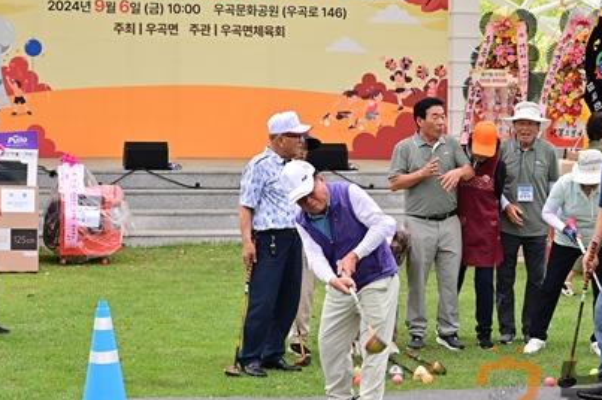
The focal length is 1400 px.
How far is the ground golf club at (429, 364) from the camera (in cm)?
945.3
